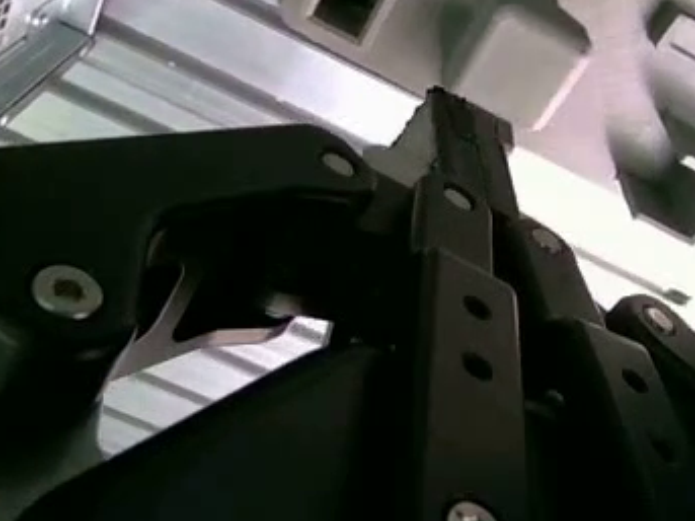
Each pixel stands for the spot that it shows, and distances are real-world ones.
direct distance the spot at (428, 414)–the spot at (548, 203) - 12.7 in
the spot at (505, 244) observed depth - 5.1 in
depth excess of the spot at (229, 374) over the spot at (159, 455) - 16.0 in
